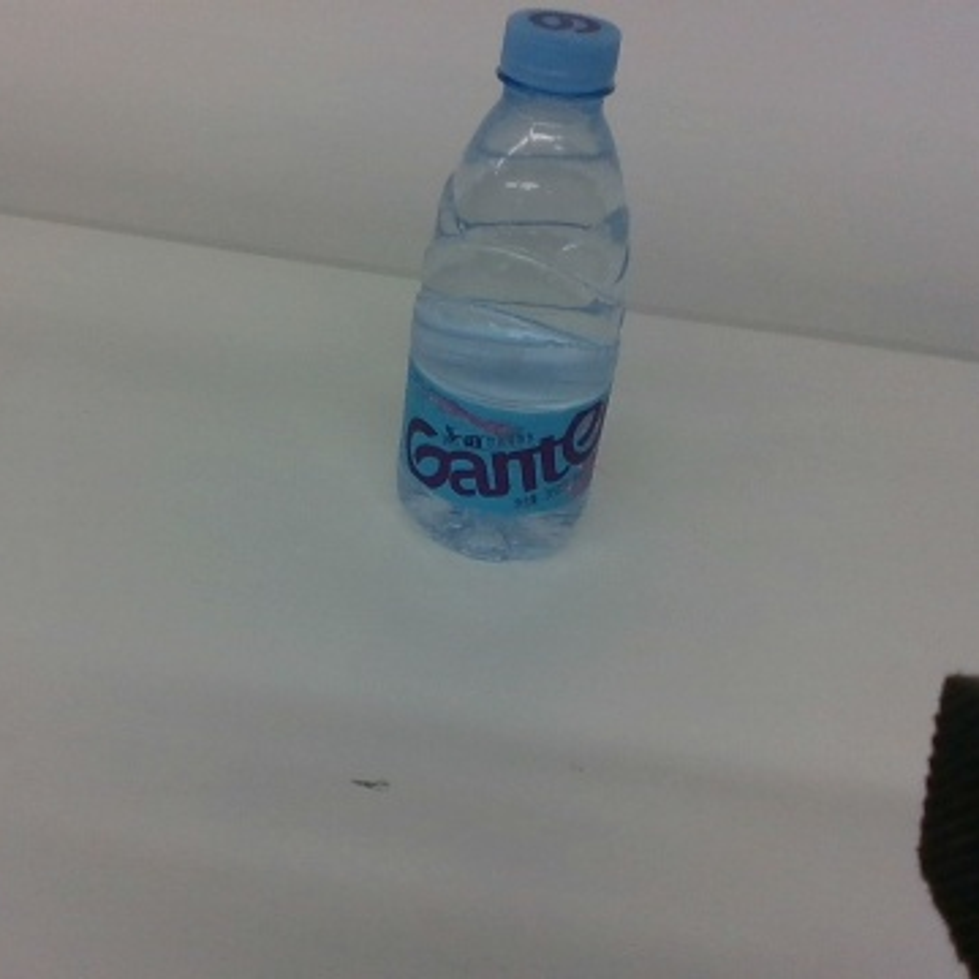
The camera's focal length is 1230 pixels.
Up-down offset from the TCP line to the blue cap located at [558, 44], per the wrist camera? Answer in cm. -> 7.1 centimetres up
What forward distance along the approach axis separates the fingertips from the bottle located at [518, 316]? Answer in cm. -> approx. 23.9 centimetres
What is the forward (approach-axis) distance from the jaw tips to the blue cap located at [558, 44]? Answer in cm. -> approx. 22.2 centimetres
